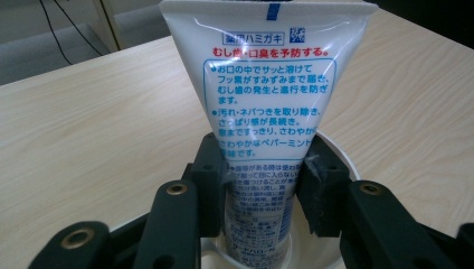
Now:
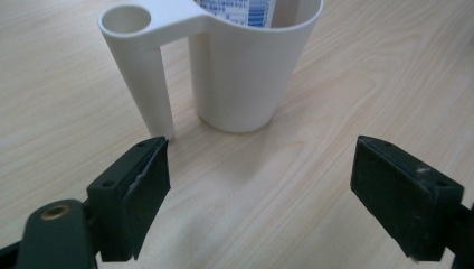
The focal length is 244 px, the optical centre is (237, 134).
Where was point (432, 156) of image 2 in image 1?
out of view
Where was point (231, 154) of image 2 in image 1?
out of view
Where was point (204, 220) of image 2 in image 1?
out of view
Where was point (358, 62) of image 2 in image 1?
[406, 187]
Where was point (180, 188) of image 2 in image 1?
out of view
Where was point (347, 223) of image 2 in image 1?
out of view
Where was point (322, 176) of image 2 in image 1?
out of view
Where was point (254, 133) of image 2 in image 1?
out of view
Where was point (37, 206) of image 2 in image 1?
out of view
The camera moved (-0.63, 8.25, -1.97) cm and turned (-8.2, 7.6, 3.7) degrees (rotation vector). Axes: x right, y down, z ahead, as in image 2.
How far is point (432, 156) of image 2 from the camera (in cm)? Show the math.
Same point in image 1: out of view, so can't triangulate
Depth by eye ≈ 20.6 cm
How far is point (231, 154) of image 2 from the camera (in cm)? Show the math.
Same point in image 1: out of view, so can't triangulate
Depth by eye ≈ 18.4 cm
